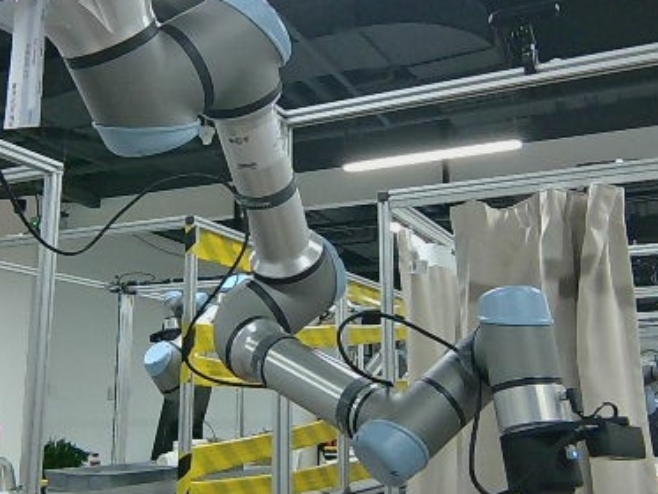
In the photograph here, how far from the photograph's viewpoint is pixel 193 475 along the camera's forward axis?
2.407 meters

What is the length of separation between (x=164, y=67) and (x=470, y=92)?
0.782 m

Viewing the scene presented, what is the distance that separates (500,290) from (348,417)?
0.779ft

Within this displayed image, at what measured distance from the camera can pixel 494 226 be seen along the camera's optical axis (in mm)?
2106

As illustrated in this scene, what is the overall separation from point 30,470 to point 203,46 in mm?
1242

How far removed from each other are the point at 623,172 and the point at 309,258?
3.642 ft

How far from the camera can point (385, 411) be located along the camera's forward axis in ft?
3.060

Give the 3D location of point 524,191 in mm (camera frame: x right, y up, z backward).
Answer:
(493, 141, -2084)

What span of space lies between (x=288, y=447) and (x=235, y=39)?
90.1 centimetres

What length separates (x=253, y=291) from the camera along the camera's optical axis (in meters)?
1.195

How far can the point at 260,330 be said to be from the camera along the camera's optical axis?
1.138 m

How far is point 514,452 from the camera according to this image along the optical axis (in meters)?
0.829

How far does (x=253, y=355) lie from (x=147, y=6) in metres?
0.486

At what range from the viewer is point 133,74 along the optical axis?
2.926 feet

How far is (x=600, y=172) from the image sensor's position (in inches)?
78.62

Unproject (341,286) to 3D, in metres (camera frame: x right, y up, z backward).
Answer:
(0.018, -0.060, -1.247)

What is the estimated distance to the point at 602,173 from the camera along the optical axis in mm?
1996

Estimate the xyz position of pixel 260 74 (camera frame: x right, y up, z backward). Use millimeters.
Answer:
(-85, 213, -1003)
